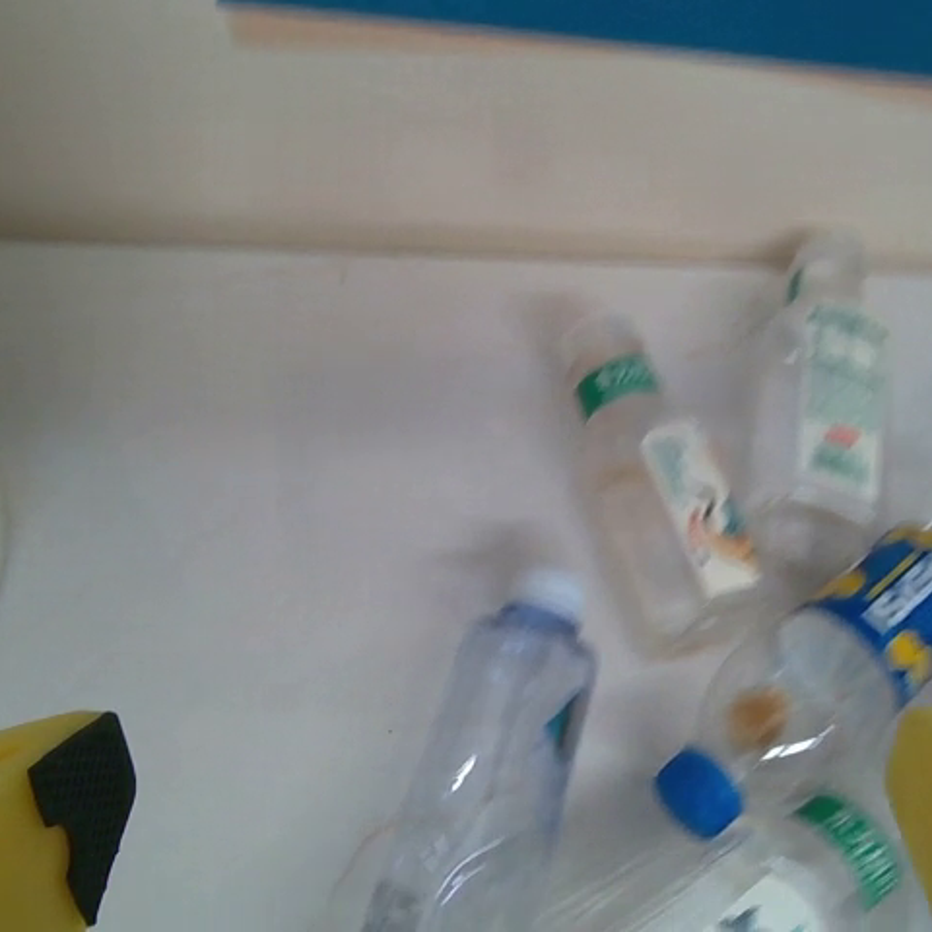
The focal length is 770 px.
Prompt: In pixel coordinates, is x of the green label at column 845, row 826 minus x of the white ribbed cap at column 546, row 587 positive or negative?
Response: positive

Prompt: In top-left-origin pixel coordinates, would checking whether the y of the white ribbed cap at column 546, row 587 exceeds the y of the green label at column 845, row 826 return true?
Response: no

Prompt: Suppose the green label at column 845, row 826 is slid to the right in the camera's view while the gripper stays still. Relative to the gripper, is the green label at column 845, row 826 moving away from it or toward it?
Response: away from it

